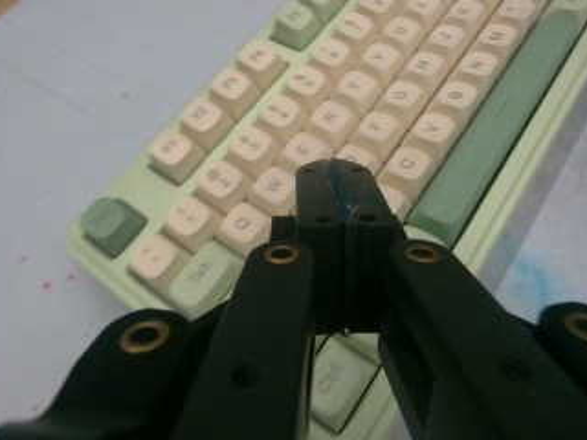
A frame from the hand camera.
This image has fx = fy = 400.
Report the depth value at the spot at (413, 305). I need it in cm. Reply in plain English.
I'd estimate 6.7 cm.

Can you estimate how far the spot at (479, 206) is from the spot at (200, 224), in cm? Reply in plain English.
Looks like 10.2 cm.

Estimate how far from the lens the spot at (463, 125) is. I need it in cm. Reply in plain English.
Its depth is about 15.2 cm.

How far is the spot at (353, 19) from where the picture was taken, in cm? Reply in plain English.
I'd say 18.0 cm.

